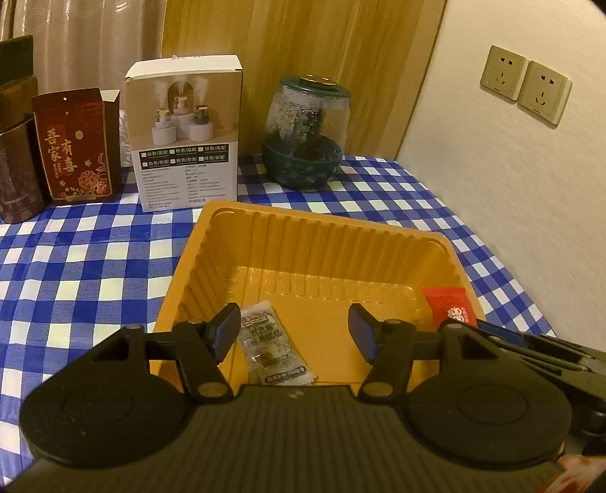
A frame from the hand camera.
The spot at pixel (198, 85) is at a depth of 25.8 cm.
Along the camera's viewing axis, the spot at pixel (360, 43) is 40.6 cm out.
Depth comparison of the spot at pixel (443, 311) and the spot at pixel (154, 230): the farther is the spot at pixel (154, 230).
